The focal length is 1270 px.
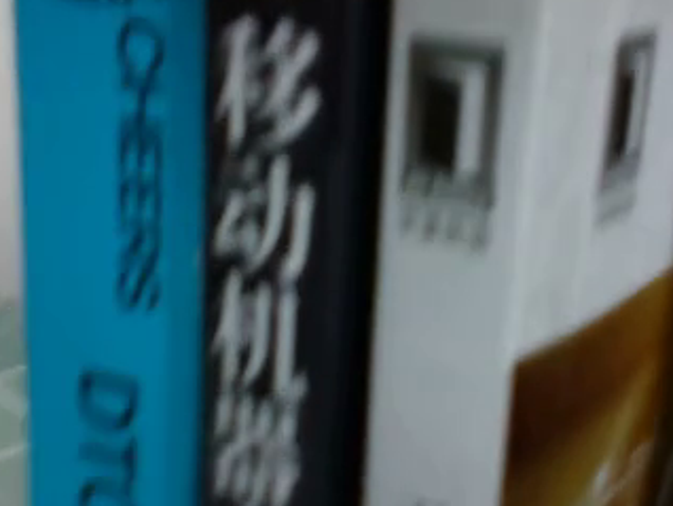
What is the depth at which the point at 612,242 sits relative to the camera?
9.8cm

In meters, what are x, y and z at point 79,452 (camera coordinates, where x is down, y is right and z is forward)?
(0.019, -0.024, 0.121)

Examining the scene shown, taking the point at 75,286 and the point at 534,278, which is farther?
the point at 75,286

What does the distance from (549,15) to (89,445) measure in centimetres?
6.2

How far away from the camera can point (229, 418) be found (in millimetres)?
105

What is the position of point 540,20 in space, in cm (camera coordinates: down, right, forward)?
(-1.5, 1.3, 8.4)

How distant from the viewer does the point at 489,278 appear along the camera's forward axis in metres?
0.090

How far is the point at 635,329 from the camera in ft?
0.347

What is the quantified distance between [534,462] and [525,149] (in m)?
0.026

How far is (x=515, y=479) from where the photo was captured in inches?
3.80

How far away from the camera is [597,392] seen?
103mm

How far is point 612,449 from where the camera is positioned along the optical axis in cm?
10.8

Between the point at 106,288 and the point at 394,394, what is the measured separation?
31mm

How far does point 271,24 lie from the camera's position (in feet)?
0.301

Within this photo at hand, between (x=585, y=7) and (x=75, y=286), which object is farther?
(x=75, y=286)

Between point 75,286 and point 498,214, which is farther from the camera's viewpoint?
point 75,286

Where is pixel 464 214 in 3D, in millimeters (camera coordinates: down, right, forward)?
(-3, 9, 90)

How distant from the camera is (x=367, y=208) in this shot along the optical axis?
0.308 ft

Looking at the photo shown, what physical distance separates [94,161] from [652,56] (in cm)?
4.7
